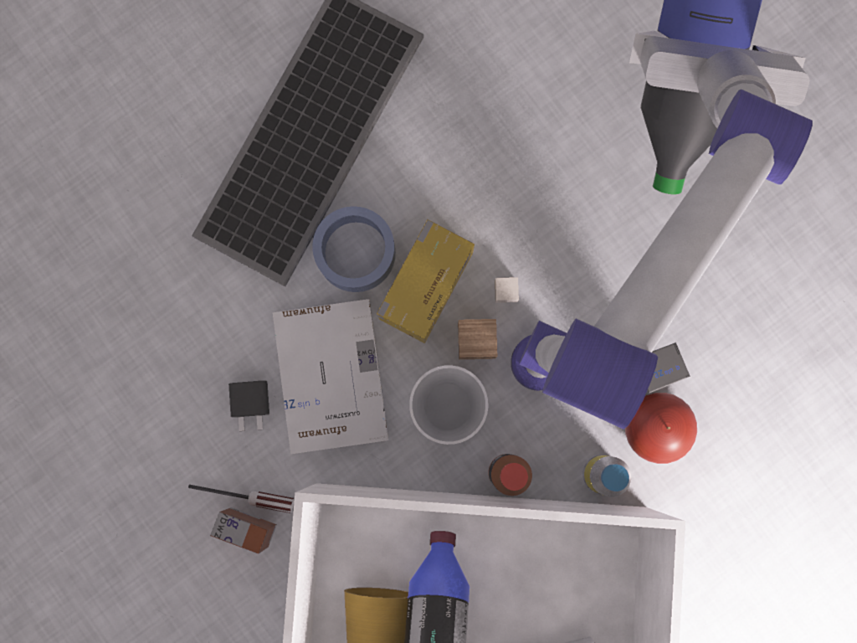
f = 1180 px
The range from the camera to the cup at (449, 404) is 143 cm.
The 3D distance between the cup at (449, 404) and pixel (417, 48) comes to 45 cm.
The distance between the camera and the block at (506, 290) comes out to 142 cm.
The camera sees the bottle at (510, 474) at a depth of 130 cm.
